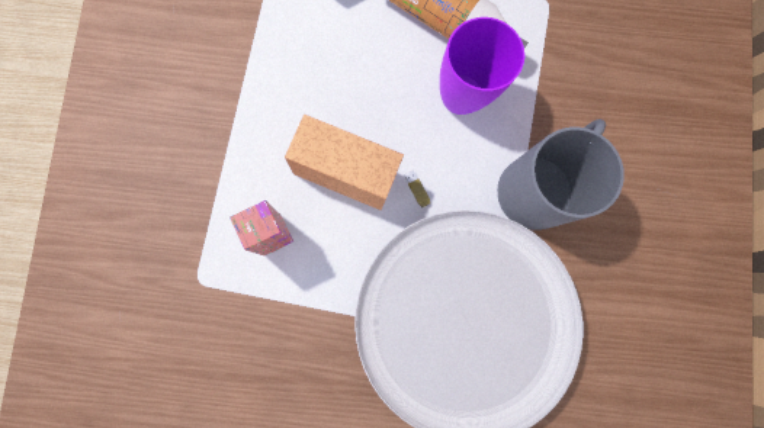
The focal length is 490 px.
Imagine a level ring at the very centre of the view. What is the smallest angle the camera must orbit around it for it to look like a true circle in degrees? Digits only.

9

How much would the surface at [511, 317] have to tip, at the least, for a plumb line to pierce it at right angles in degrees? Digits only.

0

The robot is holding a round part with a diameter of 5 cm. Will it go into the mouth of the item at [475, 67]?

yes

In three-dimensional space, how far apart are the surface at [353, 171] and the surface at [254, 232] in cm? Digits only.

12

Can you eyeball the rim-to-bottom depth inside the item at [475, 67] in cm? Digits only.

11

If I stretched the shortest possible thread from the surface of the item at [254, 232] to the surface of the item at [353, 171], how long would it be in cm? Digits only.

5

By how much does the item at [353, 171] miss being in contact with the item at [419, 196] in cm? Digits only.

1

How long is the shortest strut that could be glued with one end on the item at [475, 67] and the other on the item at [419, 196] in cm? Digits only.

9

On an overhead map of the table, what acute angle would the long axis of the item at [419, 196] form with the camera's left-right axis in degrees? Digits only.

63

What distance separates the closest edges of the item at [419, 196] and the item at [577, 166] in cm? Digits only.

8

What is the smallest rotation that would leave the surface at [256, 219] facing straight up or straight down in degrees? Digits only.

0

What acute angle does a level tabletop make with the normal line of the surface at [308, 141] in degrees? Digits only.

90

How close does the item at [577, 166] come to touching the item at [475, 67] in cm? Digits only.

6

